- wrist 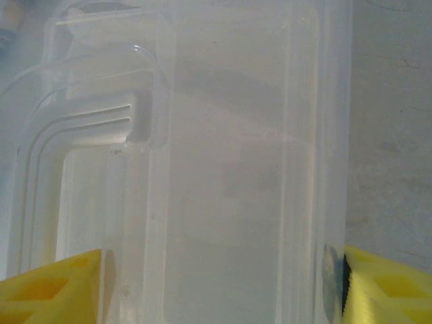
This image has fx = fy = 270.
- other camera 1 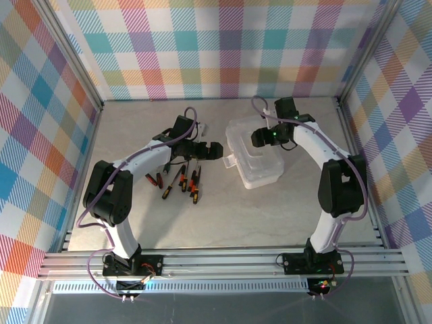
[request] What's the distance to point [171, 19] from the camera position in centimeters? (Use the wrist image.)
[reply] 22.8cm
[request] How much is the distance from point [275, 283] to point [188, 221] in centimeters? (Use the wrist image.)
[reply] 7.9cm
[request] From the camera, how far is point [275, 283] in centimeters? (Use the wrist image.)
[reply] 19.0cm
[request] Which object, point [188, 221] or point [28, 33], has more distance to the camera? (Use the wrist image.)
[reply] Point [28, 33]
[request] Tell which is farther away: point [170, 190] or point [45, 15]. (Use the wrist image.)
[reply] Point [45, 15]
